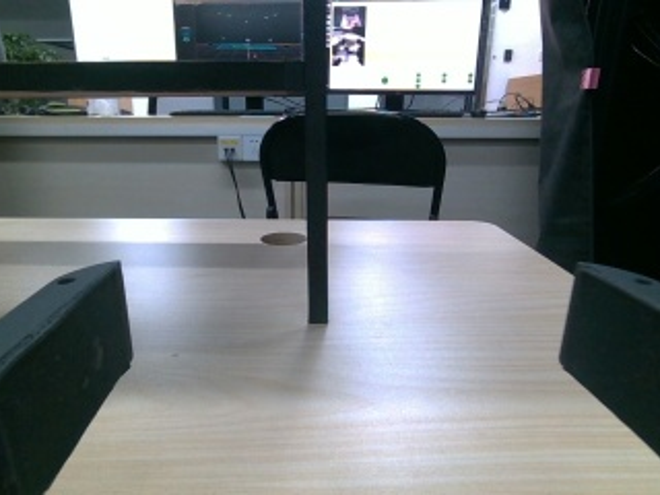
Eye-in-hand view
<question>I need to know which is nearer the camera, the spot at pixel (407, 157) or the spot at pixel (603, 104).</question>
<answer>spot at pixel (407, 157)</answer>
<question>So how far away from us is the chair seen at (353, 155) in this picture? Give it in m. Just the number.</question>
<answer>1.01</answer>
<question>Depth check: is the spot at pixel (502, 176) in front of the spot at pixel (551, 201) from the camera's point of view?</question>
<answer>no</answer>
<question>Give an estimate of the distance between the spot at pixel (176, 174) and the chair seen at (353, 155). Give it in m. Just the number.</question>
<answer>0.70</answer>
